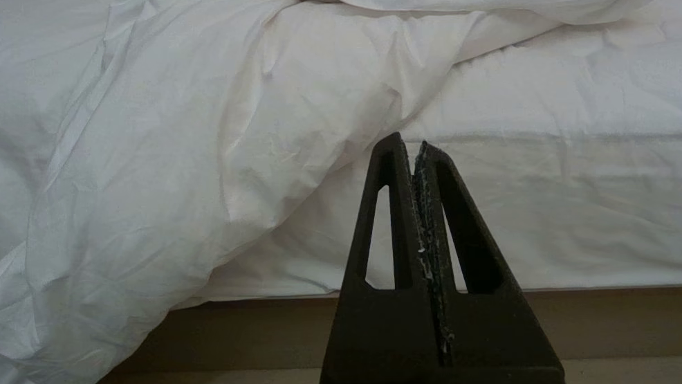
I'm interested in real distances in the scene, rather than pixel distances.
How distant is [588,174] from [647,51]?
0.649 feet

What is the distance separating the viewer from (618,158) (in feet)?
1.469

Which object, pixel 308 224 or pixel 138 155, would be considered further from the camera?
pixel 308 224

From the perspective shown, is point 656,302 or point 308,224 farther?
point 656,302

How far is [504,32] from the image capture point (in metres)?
0.493

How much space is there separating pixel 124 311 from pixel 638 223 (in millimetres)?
549

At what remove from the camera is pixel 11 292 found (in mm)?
412

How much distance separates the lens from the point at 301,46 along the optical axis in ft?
1.411

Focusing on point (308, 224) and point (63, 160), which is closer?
point (63, 160)

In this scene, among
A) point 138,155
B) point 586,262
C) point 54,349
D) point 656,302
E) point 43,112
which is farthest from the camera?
point 656,302

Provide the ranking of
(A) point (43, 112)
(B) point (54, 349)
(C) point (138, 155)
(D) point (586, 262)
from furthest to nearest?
(D) point (586, 262), (A) point (43, 112), (B) point (54, 349), (C) point (138, 155)

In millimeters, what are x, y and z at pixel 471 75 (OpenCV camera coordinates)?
(142, -129, 479)

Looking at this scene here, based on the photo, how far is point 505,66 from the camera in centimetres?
49.0

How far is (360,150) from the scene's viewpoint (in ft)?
1.442

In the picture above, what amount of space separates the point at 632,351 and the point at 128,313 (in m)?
0.788

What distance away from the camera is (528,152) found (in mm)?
454

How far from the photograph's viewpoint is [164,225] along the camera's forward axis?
0.396 m

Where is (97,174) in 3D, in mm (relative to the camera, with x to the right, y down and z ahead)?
(-201, -15, 388)

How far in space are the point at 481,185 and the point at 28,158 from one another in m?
0.472

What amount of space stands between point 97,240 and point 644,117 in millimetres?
533

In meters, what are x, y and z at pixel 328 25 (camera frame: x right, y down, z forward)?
(-0.013, -0.168, 0.447)

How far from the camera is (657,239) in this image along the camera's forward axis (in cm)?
49.7

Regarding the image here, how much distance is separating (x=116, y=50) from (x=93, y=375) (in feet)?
1.109
